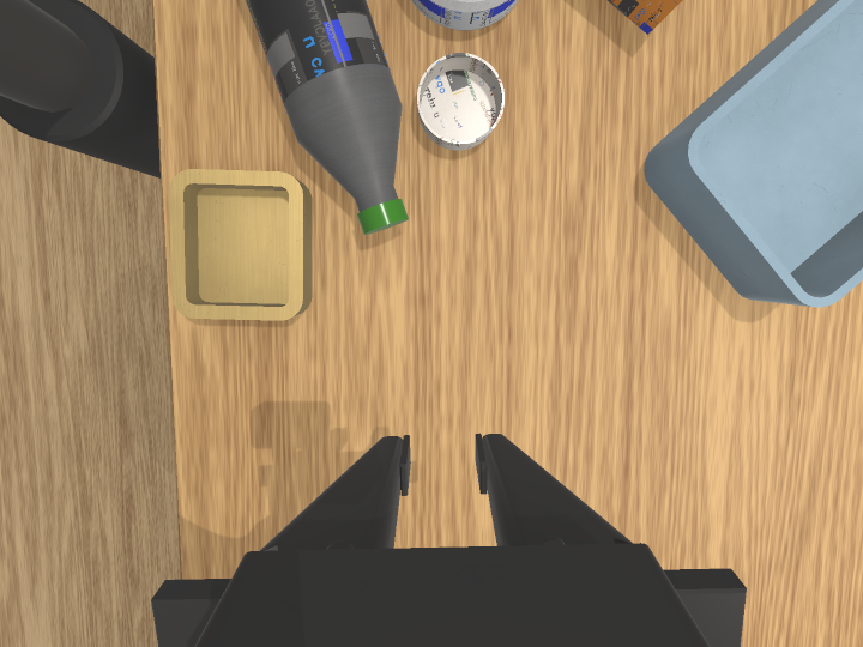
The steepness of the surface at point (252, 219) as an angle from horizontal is 0 deg.
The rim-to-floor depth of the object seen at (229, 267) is 0.9 inches.
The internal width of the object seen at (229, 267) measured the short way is 2.6 inches.
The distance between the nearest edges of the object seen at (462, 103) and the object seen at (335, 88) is 0.4 inches.
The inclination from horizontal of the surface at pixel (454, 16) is 89 deg.
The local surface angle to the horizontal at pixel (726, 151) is 0 deg.
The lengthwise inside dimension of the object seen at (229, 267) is 3.0 inches.
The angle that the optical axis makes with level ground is 83 deg.
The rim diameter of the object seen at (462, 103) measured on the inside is 2.1 inches.
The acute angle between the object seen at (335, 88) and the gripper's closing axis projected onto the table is 72 deg.
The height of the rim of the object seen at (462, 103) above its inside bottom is 0.9 inches.
